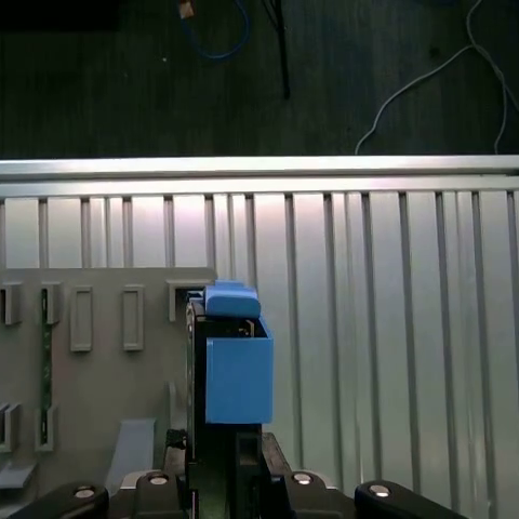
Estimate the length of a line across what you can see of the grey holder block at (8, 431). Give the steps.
Real size ≈ 4.0 cm
Endpoints: (8, 404), (8, 452)
Apparent size = 452 - 404 = 48 px
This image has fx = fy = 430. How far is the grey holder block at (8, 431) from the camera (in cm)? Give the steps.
Depth = focal length × real size / apparent size = 430 × 4.0 / 48 = 35.8 cm
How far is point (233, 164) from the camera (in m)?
0.416
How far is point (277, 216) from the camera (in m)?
0.422
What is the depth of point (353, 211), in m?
0.428
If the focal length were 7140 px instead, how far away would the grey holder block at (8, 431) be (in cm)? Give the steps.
Depth = focal length × real size / apparent size = 7140 × 4.0 / 48 = 595.0 cm
